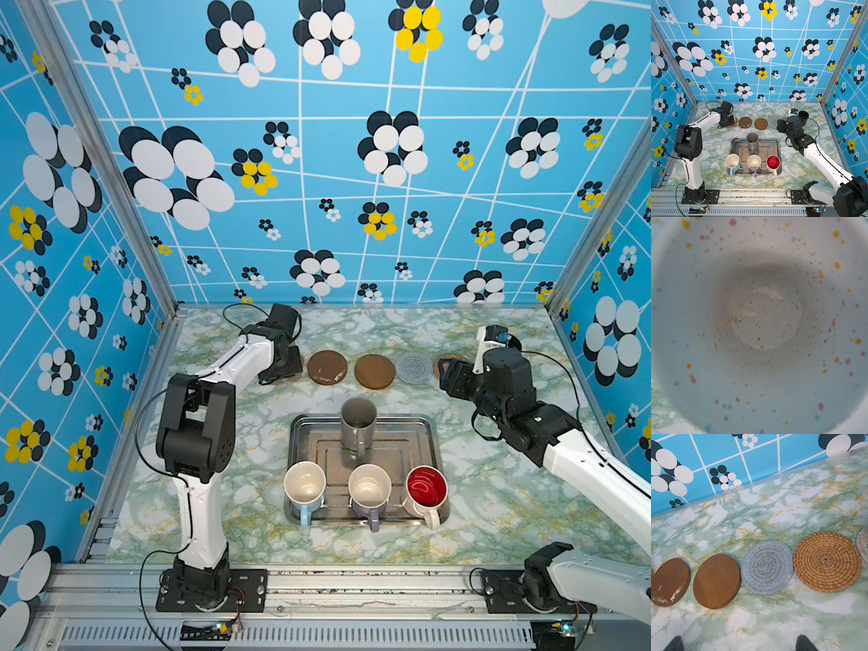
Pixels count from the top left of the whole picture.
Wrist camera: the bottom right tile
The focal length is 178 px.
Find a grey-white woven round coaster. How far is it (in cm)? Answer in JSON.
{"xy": [767, 567], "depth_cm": 34.4}
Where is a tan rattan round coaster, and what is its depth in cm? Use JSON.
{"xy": [827, 561], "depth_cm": 30.8}
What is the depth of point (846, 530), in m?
0.327
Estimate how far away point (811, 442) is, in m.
0.434
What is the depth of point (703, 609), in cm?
36.1
